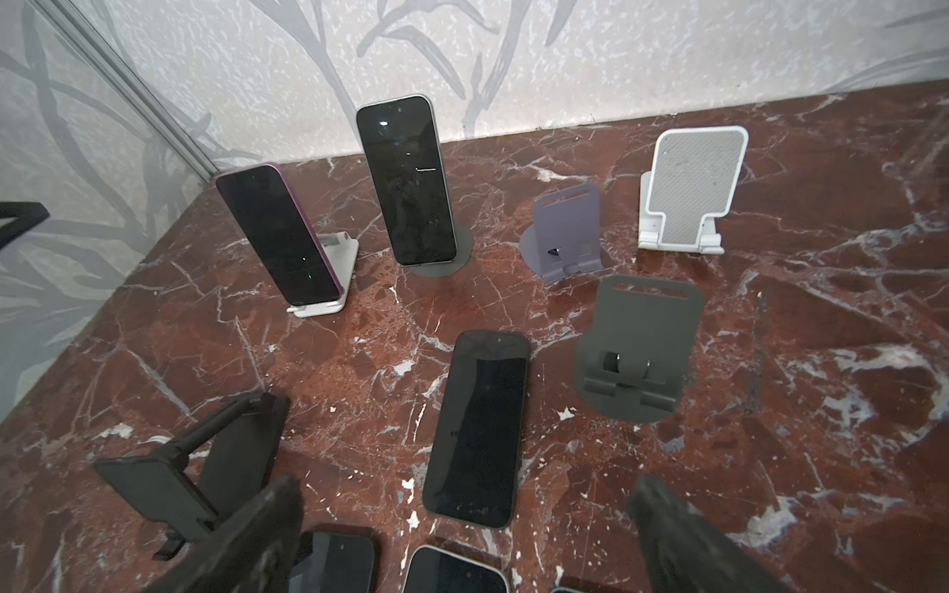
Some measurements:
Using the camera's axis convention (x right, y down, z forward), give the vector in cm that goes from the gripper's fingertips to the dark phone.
(-5.1, -15.6, 22.4)
